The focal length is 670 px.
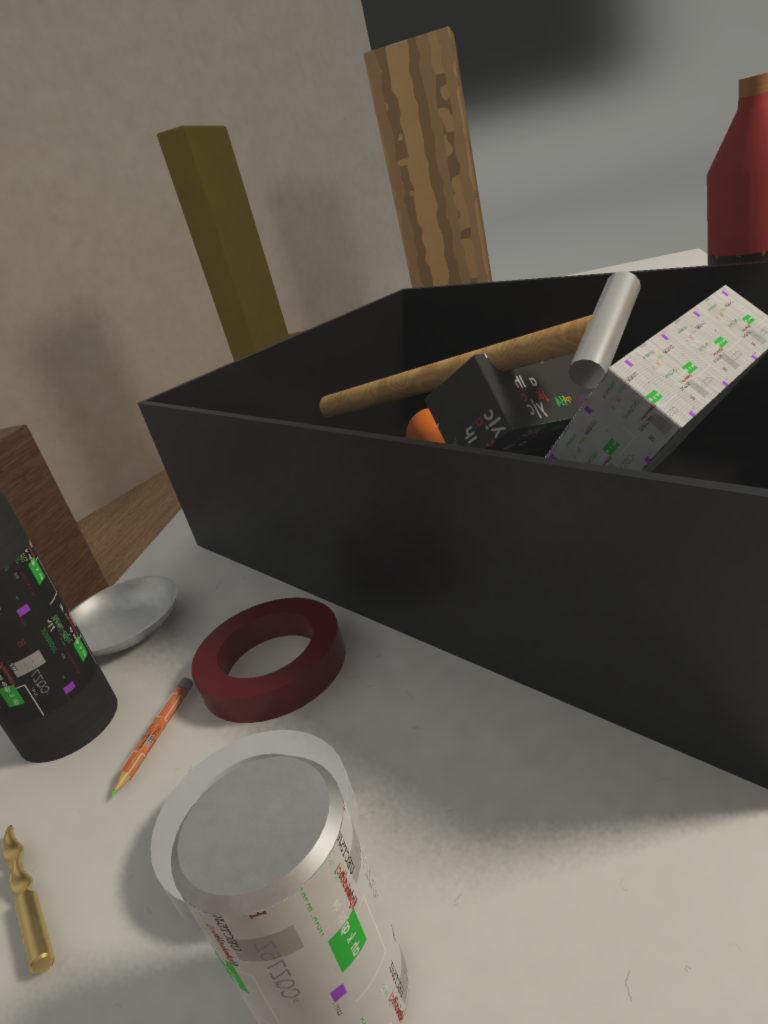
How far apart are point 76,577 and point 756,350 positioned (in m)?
2.338

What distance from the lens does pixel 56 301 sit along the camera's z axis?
324.5 cm

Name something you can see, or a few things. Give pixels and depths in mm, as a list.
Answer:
- pencil (152,734): 477 mm

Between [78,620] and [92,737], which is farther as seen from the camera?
[78,620]

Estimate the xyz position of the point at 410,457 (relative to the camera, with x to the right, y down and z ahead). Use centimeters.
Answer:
(1.6, -3.4, 41.4)

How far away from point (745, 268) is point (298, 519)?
451 millimetres

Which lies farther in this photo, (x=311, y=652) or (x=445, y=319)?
(x=445, y=319)

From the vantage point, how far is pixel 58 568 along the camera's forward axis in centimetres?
229.9

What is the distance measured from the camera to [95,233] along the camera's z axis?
337.4 cm

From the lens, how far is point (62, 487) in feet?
10.983

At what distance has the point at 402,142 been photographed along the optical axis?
2614 mm

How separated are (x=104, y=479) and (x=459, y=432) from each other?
3312 millimetres

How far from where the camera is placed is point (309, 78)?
448.5 cm

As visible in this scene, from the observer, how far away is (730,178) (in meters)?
0.662

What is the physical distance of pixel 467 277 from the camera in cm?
281.8

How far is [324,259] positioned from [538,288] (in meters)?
4.332

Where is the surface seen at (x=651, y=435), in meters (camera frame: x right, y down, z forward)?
(0.183, -0.052, 0.460)

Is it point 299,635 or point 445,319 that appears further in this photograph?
point 445,319
